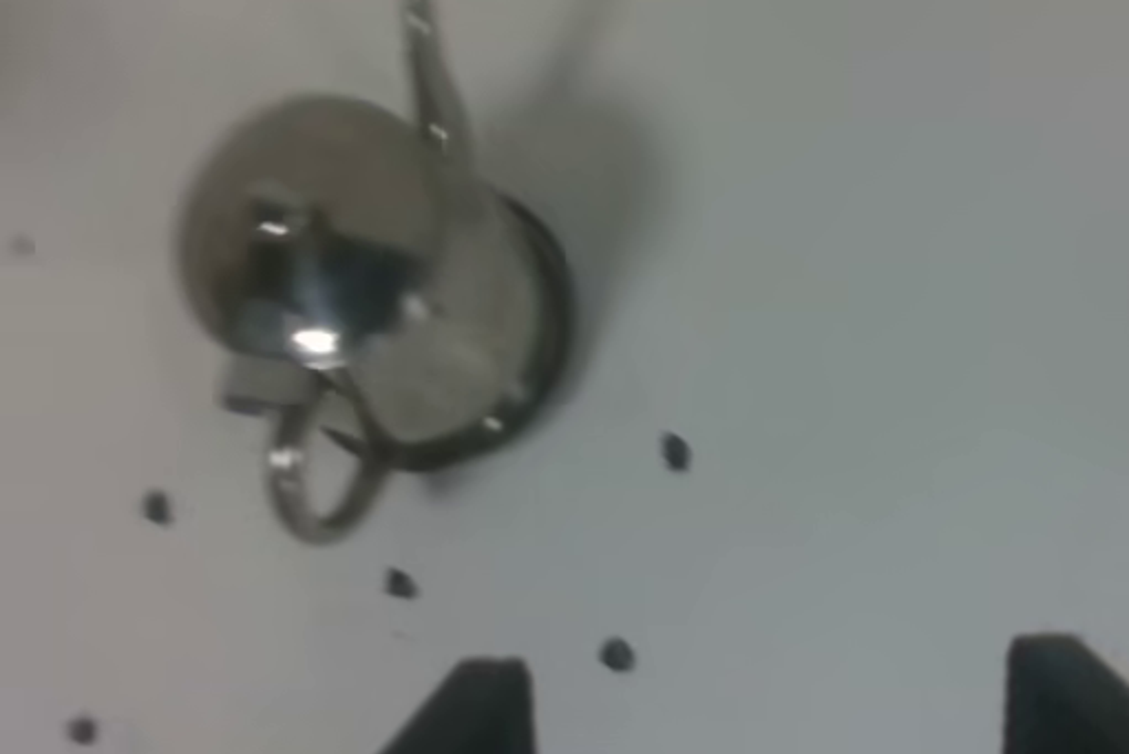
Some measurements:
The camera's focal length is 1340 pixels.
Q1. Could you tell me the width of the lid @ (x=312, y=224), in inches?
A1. Approximately 2.6 in.

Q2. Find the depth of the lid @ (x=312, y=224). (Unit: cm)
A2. Approximately 33.5 cm.

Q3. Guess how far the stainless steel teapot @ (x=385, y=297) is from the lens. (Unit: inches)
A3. Approximately 13.3 in.

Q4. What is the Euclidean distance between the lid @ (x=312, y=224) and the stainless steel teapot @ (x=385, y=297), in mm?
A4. Approximately 25 mm.

